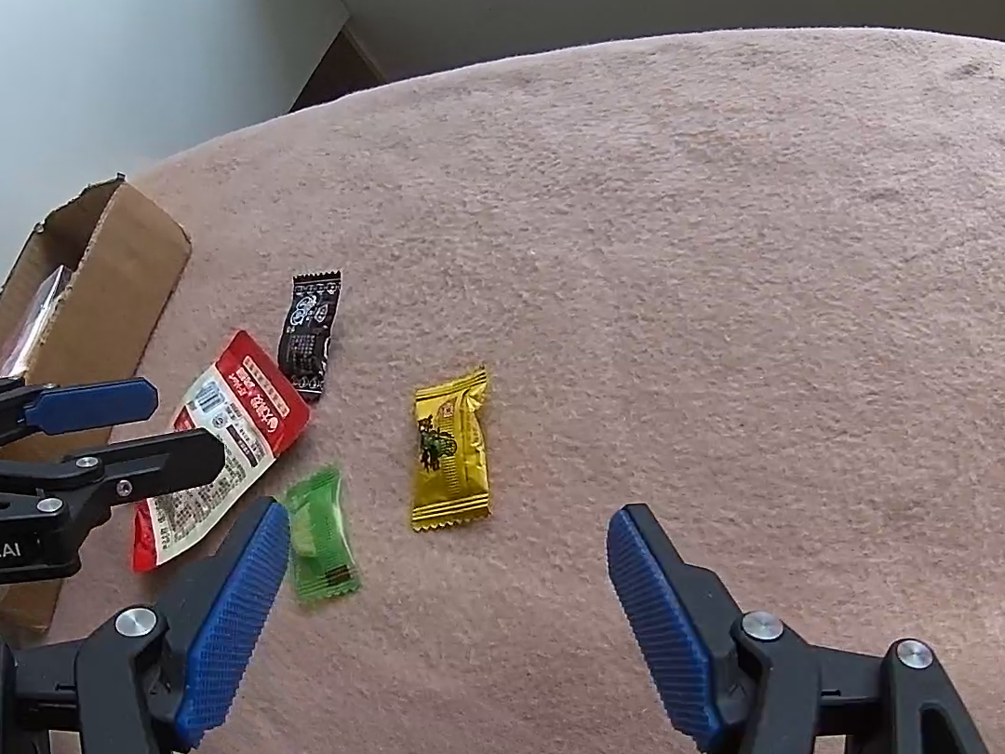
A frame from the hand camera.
Quick question, how long is the yellow packet? [cm]
4.6

From this vantage point, how far off is the pinkish-tan fleece cloth? [cm]
13.7

